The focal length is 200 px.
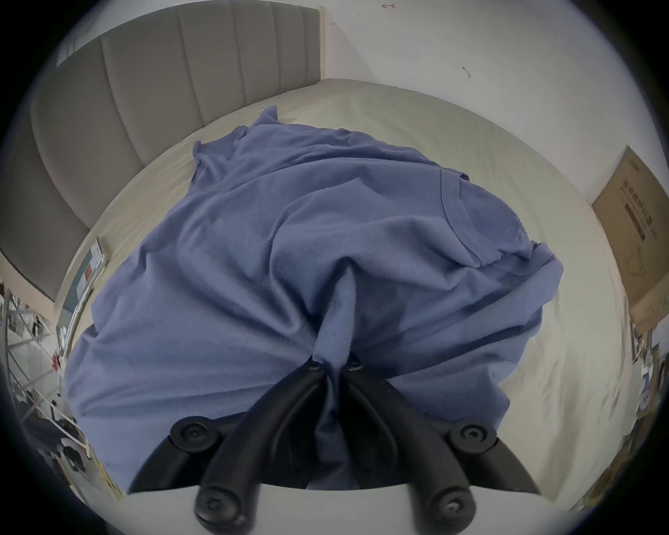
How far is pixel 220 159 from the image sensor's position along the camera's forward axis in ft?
0.649

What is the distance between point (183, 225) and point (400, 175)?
20.2 centimetres

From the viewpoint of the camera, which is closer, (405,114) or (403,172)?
(403,172)

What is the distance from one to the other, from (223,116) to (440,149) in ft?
1.531

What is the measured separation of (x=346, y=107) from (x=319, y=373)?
434mm

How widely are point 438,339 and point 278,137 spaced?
0.883 feet

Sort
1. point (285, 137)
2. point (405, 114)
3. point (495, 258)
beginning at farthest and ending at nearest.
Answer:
1. point (405, 114)
2. point (285, 137)
3. point (495, 258)

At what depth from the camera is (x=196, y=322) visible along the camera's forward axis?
0.110 m

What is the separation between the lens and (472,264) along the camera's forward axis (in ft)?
0.422

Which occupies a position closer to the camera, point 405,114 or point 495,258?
point 495,258

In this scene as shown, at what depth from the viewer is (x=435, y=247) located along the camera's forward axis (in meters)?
0.130

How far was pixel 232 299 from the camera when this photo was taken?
115 mm

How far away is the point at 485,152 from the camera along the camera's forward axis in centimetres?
26.0

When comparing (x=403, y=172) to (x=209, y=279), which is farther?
(x=403, y=172)

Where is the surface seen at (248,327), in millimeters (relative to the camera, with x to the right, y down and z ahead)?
(-54, 37, 112)

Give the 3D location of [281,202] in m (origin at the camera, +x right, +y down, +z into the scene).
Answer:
(-0.042, -0.052, 0.145)

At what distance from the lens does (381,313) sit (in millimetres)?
114

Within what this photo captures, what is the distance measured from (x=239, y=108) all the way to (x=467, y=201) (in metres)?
0.545

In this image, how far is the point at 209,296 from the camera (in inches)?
4.68

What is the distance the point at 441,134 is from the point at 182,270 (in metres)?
0.419

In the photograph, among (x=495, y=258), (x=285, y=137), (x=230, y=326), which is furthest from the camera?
(x=285, y=137)

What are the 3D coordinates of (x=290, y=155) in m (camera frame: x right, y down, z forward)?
(-0.046, -0.117, 0.180)

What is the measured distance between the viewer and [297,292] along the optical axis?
4.65 inches
